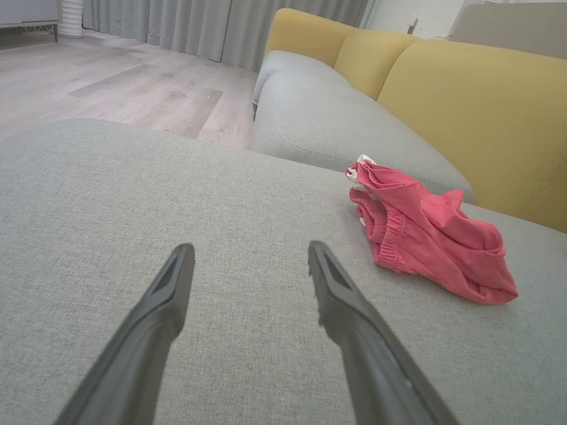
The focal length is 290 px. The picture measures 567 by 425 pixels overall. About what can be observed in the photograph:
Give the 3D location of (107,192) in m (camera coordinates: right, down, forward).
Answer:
(-0.176, -0.020, 0.277)

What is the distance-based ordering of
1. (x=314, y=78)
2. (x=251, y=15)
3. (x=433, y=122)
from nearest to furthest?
(x=433, y=122), (x=314, y=78), (x=251, y=15)

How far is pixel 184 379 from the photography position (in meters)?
0.167

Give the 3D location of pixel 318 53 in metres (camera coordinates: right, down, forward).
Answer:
(0.307, -1.424, 2.727)

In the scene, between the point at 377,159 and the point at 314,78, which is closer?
the point at 377,159

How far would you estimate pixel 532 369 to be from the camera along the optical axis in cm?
25.3

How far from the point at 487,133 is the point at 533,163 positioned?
0.184m

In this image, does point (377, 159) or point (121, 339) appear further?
point (377, 159)

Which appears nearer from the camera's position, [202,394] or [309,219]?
[202,394]

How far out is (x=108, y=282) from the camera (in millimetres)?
198

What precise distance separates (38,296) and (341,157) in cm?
64.4

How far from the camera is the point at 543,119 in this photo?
73.1cm

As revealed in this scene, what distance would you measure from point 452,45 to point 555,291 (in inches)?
47.11

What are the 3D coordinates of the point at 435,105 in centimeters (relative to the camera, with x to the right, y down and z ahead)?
(55.7, -39.4, 115.3)

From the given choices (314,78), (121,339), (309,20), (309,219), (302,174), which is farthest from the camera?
(309,20)

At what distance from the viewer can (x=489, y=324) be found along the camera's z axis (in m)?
0.279

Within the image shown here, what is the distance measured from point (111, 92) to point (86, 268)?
71.43 inches

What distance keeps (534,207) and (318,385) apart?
800mm

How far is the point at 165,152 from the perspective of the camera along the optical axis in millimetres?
387

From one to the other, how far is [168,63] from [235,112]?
4.252 feet

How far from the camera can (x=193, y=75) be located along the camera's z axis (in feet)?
8.418

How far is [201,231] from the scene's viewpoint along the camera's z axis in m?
0.268

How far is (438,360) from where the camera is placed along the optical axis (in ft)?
0.761
